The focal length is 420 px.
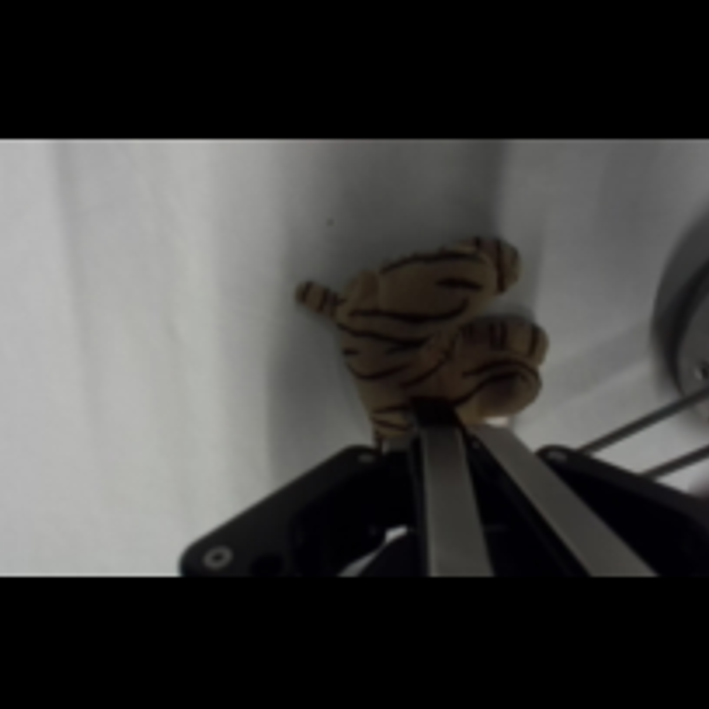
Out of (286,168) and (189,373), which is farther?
(189,373)

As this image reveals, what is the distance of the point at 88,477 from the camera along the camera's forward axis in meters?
0.240

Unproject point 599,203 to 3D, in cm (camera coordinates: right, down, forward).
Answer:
(12.1, -7.5, 21.0)

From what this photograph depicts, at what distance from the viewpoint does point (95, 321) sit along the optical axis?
0.719 feet

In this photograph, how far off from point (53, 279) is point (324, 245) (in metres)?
0.140

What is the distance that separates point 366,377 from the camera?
18.3 centimetres

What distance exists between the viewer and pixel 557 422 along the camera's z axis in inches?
9.30

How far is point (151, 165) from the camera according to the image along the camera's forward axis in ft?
0.665

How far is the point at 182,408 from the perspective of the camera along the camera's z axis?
0.758ft

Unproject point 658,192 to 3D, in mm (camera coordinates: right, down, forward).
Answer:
(149, -79, 210)

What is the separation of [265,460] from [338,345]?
8.0cm

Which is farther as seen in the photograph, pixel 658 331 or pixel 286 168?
pixel 658 331

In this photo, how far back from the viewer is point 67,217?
20.7cm

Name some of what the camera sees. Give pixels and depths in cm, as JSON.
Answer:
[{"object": "striped tan toy tiger", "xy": [429, 335], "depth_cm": 16.4}, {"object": "table", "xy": [133, 318], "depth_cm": 21.9}]

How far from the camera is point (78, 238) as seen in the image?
0.688 feet

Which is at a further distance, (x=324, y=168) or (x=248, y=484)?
(x=248, y=484)

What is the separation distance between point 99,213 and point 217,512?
0.572 feet

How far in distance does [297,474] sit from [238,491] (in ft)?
0.120
